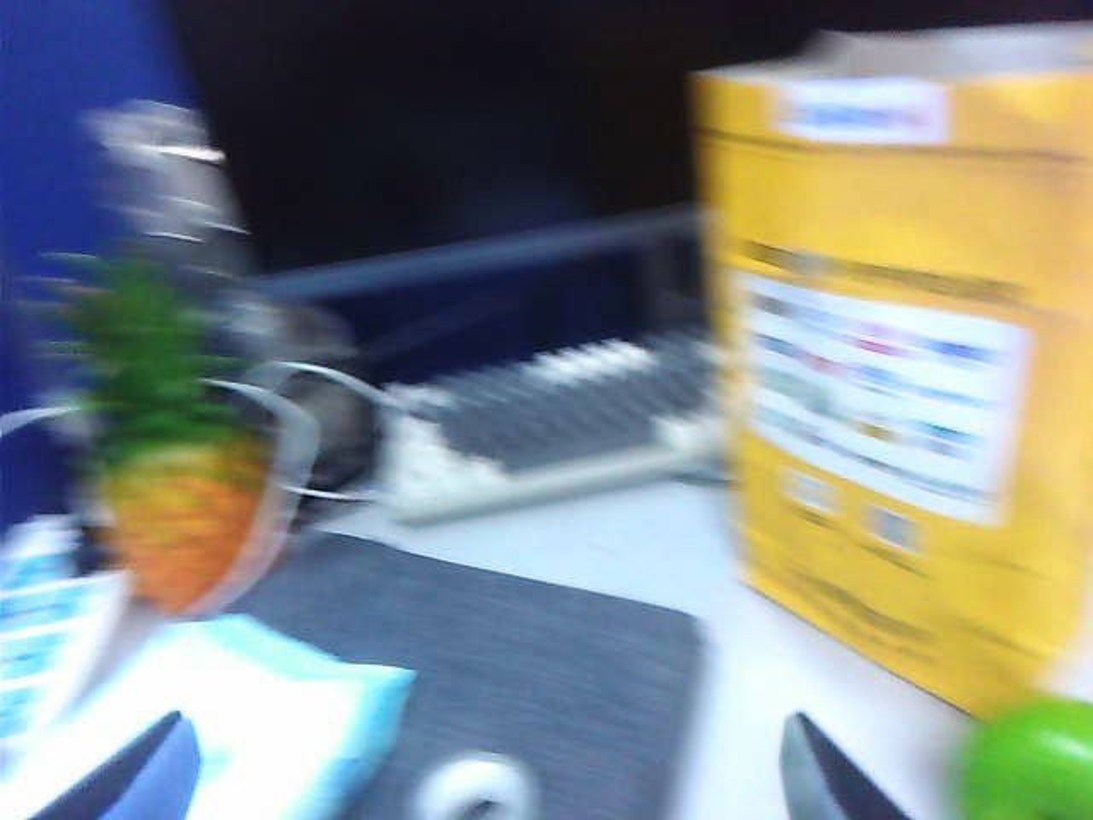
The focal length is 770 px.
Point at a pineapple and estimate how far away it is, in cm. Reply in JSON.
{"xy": [180, 465], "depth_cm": 43.8}
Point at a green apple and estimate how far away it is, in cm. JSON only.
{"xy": [1030, 755], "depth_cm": 26.5}
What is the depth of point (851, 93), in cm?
27.3
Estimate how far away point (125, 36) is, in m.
0.522
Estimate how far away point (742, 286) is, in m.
0.349
